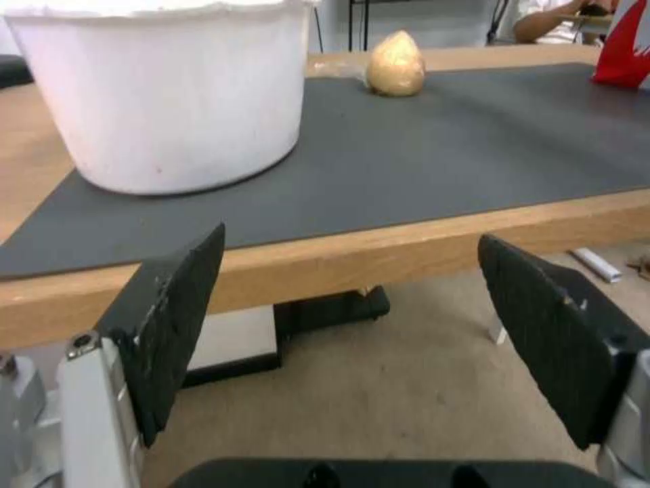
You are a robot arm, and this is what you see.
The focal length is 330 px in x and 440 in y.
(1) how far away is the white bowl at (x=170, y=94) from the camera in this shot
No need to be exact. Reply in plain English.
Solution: Approximately 196 mm.
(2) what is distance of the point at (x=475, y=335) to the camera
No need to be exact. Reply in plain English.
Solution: The camera is 1271 mm from the point at (x=475, y=335).
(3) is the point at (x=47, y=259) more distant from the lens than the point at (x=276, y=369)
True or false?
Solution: False
